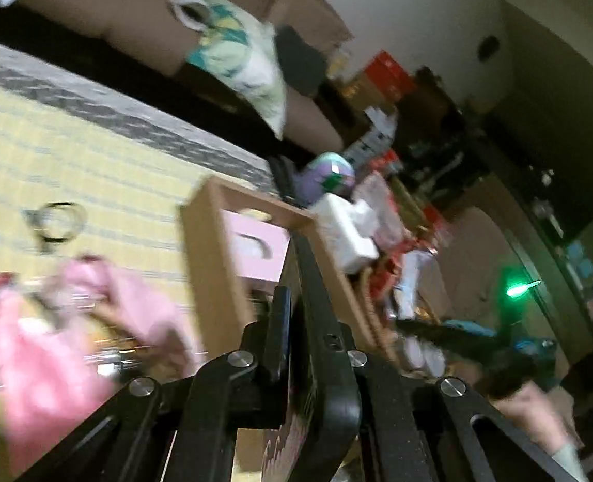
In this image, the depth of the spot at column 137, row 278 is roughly 30 centimeters.
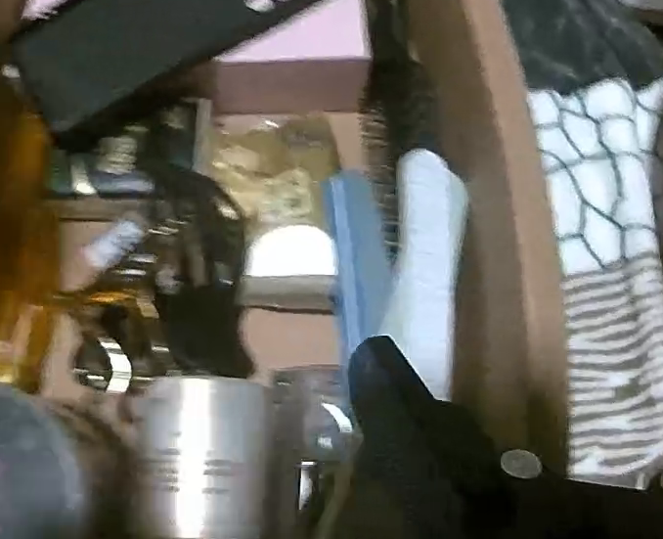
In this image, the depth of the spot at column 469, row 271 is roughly 21 centimeters.
